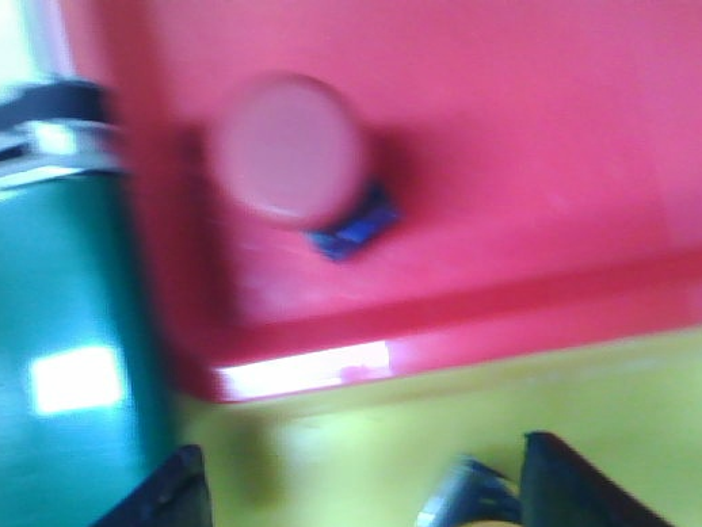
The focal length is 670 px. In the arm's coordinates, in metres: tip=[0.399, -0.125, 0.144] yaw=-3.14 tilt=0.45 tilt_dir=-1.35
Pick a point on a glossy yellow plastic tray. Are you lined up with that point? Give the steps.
Glossy yellow plastic tray: at (323, 477)
Going straight down, the gripper lands at: (409, 424)
Gap right in the picture ≈ -0.032 m
Gap up in the picture ≈ -0.018 m
Picture right, in the arm's axes = (cos(yaw), sin(yaw)) = (cos(-3.14), sin(-3.14)) = (-1.000, -0.002)
Picture up, in the arm's axes = (-sin(yaw), cos(yaw)) = (0.002, -1.000)
Move = gap right × picture right + gap up × picture up = -0.032 × (-1.000, -0.002) + (-0.018) × (0.002, -1.000) = (0.032, 0.018) m
New position = tip + move = (0.399, -0.125) + (0.032, 0.018) = (0.431, -0.107) m
Length of the move = √(0.032² + 0.018²) = 0.037 m
Lined up (within 0.02 m)? 0.037 ≥ 0.02, so no
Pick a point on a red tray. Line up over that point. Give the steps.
Red tray: at (587, 159)
Going straight down, the gripper lands at: (409, 424)
Gap right in the picture ≈ 0.063 m
Gap up in the picture ≈ 0.091 m
Picture right, in the arm's axes = (cos(yaw), sin(yaw)) = (cos(-3.14), sin(-3.14)) = (-1.000, -0.002)
Picture up, in the arm's axes = (-sin(yaw), cos(yaw)) = (0.002, -1.000)
Move = gap right × picture right + gap up × picture up = 0.063 × (-1.000, -0.002) + 0.091 × (0.002, -1.000) = (-0.063, -0.091) m
New position = tip + move = (0.399, -0.125) + (-0.063, -0.091) = (0.336, -0.216) m
Length of the move = √((-0.063)² + (-0.091)²) = 0.111 m
Lined up before moving (within 0.02 m)? 0.111 ≥ 0.02, so no
